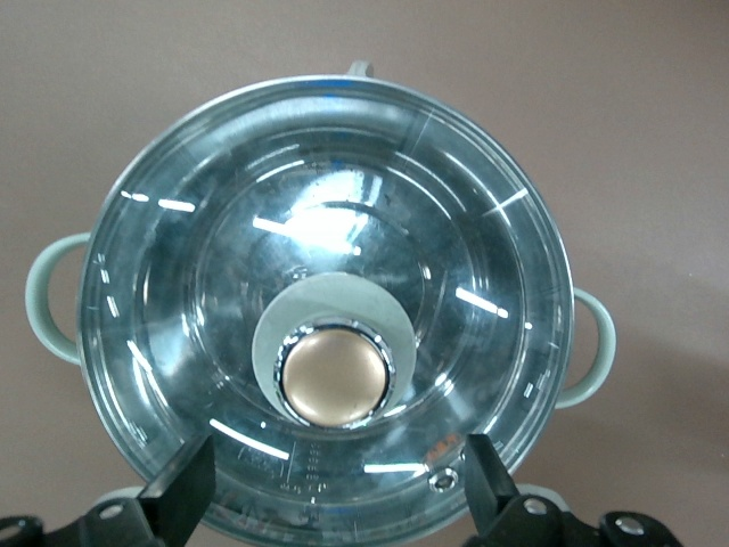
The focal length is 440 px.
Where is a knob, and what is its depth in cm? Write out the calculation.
Position in the image: (335, 375)
Edge pixels: (288, 404), (377, 351)
Span in the image = √((377 − 288)² + (404 − 351)²) = 104 px
True span ≈ 3.9 cm
Distance = focal length × true span / span in the image = 440 × 3.9 / 104 = 16.5 cm
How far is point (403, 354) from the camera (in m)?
0.185
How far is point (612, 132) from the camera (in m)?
0.346
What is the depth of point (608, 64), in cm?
33.8
